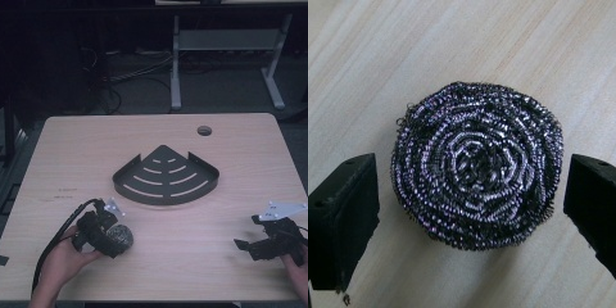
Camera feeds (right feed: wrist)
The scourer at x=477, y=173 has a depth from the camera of 8 cm.
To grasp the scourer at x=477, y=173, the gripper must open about 5 cm.
